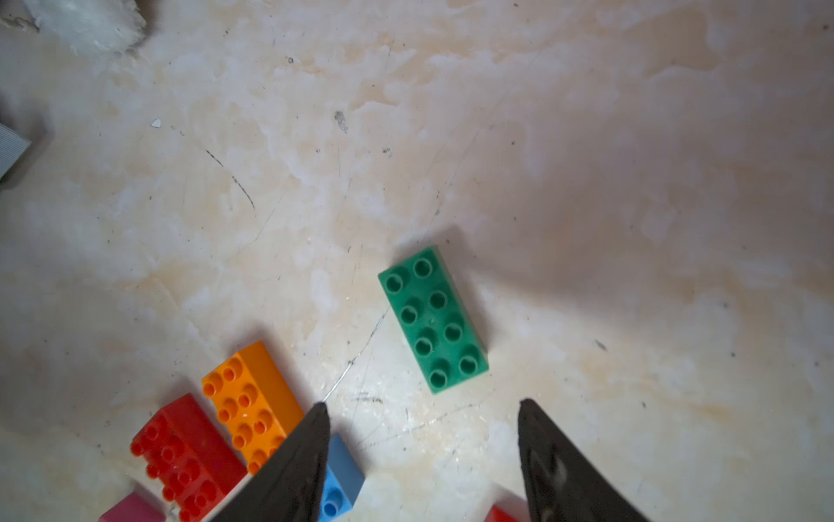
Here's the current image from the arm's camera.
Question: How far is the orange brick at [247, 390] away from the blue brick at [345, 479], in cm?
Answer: 7.3 cm

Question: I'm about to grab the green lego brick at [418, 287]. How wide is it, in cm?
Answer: Roughly 3.3 cm.

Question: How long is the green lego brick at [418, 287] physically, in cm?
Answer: Around 6.4 cm long.

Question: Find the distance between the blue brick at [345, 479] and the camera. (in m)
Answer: About 0.167 m.

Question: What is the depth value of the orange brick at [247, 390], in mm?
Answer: Maybe 166 mm.

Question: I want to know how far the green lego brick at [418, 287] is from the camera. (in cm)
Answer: 15.1 cm or so.

